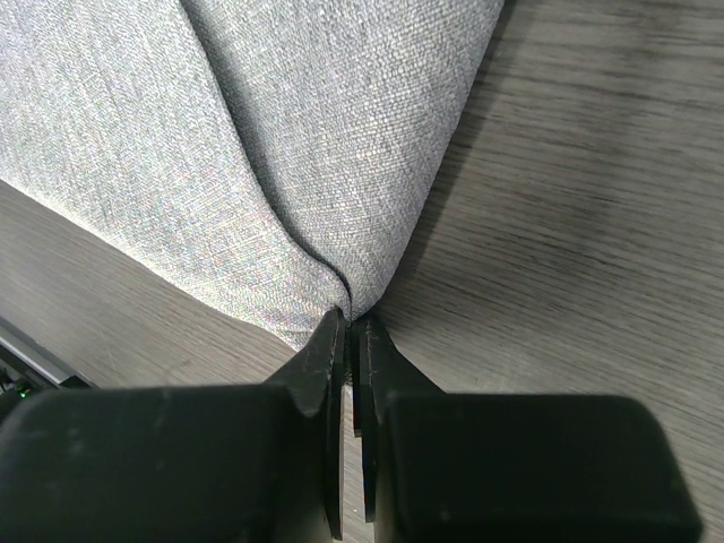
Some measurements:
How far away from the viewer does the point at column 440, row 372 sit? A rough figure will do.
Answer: Looks like 15 centimetres.
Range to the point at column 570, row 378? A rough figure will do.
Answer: That's 12 centimetres.
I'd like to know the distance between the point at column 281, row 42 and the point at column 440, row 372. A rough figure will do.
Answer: Estimated: 11 centimetres.
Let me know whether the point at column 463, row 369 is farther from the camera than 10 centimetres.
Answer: Yep.
